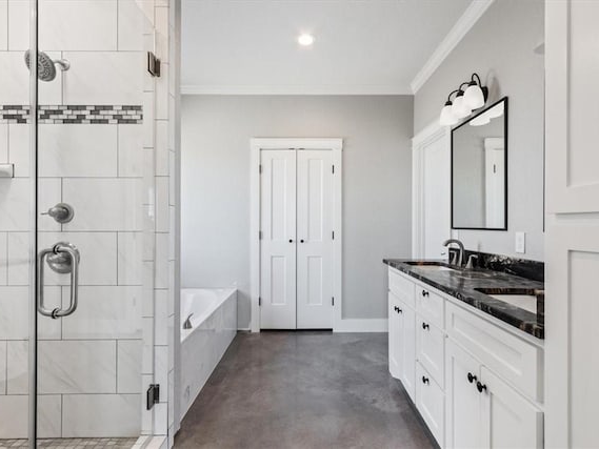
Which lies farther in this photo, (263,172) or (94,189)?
(263,172)

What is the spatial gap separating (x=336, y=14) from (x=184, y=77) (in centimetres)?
181

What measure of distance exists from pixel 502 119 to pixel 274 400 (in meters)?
2.34

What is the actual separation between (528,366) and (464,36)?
2.49m

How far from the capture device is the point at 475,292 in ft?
4.52

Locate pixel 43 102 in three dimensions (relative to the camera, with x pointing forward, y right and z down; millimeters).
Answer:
(1545, -1148, -548)

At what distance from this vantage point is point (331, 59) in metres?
3.13

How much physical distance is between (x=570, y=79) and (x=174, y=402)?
2116 millimetres

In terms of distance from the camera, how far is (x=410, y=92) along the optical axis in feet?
12.3

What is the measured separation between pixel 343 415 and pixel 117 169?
1.92 metres

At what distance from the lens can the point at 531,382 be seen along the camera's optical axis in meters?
0.97

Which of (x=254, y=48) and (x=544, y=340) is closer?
(x=544, y=340)

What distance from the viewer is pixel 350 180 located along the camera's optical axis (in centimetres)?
380

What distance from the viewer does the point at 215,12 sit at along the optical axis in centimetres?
244

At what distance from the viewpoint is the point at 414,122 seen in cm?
375

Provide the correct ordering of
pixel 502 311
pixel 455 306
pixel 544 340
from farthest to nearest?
pixel 455 306, pixel 502 311, pixel 544 340

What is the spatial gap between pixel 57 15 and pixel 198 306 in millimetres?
2731

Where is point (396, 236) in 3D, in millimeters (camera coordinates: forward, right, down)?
(3784, 1086, 130)

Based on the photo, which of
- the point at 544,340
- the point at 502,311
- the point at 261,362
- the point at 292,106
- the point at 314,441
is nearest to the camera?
the point at 544,340

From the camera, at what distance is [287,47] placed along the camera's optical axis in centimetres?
293

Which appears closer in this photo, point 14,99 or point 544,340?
point 544,340

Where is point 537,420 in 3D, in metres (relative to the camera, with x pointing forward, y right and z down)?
(0.94, 0.67, 0.55)

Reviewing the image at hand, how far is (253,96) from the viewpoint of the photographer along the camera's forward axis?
3.78 m
